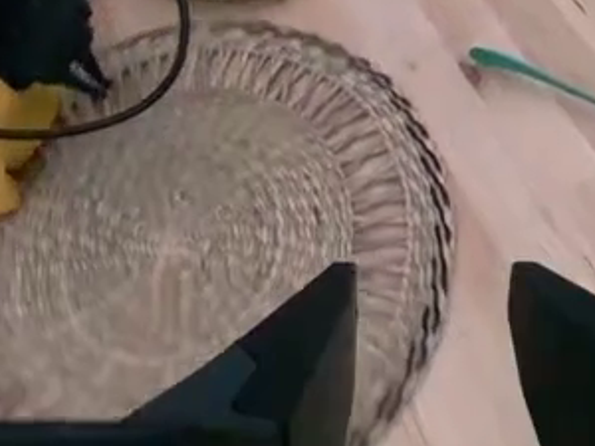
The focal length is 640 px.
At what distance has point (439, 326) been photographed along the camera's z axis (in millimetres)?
386

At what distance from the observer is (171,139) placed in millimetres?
490

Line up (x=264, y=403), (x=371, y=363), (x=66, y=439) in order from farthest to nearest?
1. (x=371, y=363)
2. (x=264, y=403)
3. (x=66, y=439)

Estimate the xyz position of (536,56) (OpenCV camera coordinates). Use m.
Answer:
(0.170, -0.118, 0.435)

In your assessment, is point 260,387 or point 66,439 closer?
point 66,439

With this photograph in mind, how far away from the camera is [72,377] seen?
1.432 feet

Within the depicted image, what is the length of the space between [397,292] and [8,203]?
29.4 centimetres

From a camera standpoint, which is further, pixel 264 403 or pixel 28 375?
pixel 28 375

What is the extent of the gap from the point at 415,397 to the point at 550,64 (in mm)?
244

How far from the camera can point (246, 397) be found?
64 mm

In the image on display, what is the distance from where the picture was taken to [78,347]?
44.4cm

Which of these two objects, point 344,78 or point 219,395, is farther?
point 344,78

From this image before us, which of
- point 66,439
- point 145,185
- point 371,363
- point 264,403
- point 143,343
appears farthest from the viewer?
point 145,185

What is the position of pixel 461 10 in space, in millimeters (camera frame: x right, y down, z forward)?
(124, -160, 467)

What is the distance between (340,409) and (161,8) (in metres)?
0.518

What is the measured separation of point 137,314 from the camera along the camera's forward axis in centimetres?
44.2

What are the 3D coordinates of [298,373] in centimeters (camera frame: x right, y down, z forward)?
(0.0, 1.5, 6.8)

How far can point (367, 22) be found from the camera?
485mm

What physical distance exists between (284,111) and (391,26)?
105mm

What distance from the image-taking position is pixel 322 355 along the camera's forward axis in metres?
0.073

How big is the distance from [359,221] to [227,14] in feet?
0.725

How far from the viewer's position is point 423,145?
1.419 ft

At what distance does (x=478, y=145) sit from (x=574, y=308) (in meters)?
0.356
